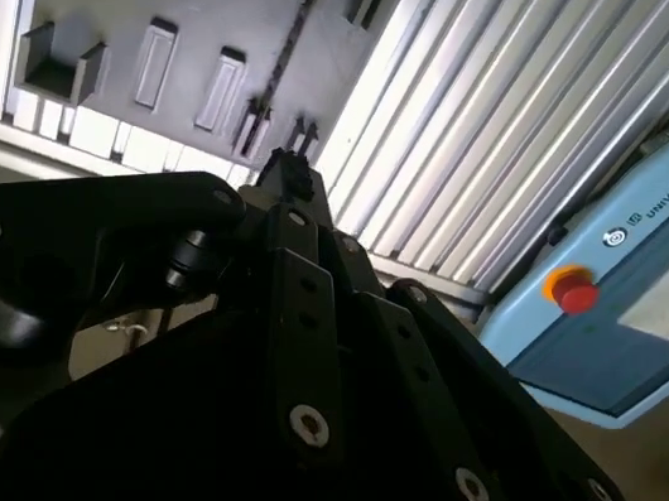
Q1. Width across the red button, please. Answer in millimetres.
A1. 30 millimetres.

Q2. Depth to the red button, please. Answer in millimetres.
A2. 369 millimetres.

